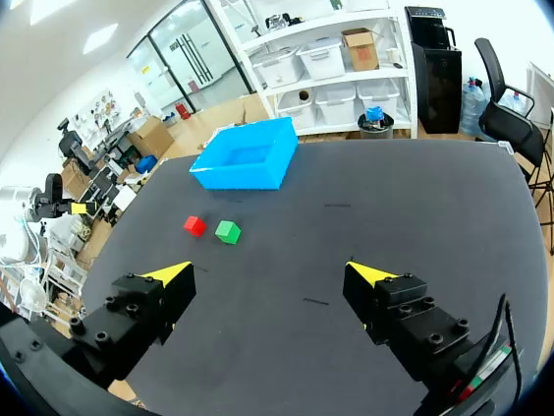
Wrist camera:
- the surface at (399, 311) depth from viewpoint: 61 mm
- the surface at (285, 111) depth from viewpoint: 1523 mm
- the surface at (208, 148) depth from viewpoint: 512 mm
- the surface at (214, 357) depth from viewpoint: 242 mm
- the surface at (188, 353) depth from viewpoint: 256 mm
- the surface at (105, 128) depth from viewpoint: 3064 mm
